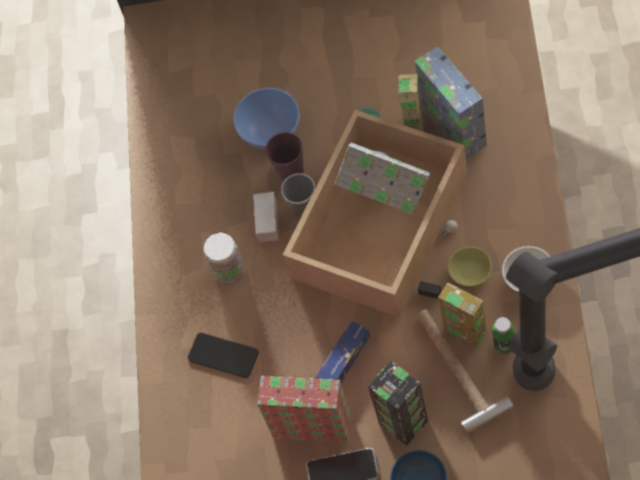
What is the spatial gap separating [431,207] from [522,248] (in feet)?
0.70

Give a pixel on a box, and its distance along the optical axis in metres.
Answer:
[451,101], 3.648 metres

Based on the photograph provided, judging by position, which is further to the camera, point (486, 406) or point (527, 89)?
point (527, 89)

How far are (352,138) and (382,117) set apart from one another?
142 millimetres

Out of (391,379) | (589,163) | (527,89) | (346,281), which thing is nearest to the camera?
(391,379)

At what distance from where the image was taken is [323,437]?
354.5 cm

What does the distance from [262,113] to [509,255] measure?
0.69 metres

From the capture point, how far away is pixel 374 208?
3.79m

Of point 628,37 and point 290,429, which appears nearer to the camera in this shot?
point 290,429

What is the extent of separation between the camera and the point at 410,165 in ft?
12.55

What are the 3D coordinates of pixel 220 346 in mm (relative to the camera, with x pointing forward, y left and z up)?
(3684, 215, -230)

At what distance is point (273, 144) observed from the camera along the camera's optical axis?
149.53 inches

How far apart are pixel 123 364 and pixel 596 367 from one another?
4.142 feet

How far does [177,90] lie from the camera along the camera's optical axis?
3999 millimetres

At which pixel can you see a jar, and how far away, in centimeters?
(224,259), 364.7 centimeters

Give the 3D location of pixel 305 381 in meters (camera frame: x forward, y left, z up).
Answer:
(3.414, 0.029, -0.283)

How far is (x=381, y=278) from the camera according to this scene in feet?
12.17

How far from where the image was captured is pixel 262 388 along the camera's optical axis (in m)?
3.42

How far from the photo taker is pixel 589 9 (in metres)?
4.92
